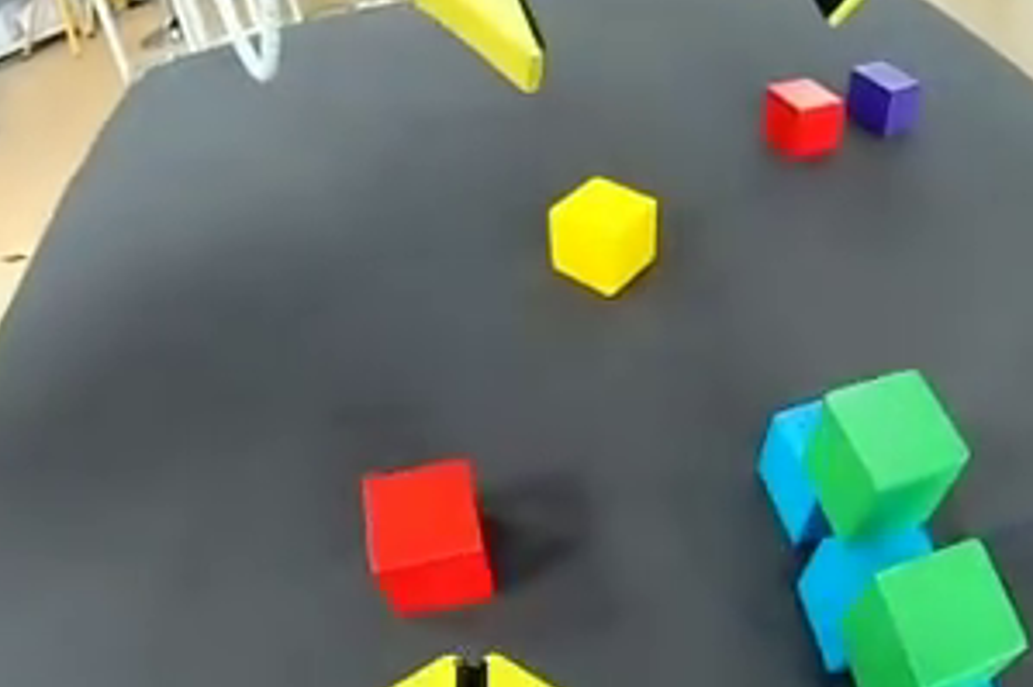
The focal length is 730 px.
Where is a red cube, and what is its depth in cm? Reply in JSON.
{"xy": [426, 533], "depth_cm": 19.0}
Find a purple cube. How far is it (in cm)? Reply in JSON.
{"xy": [882, 98], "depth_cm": 32.8}
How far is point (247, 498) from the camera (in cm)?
24.0
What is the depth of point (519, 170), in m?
0.346
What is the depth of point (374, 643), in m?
0.202
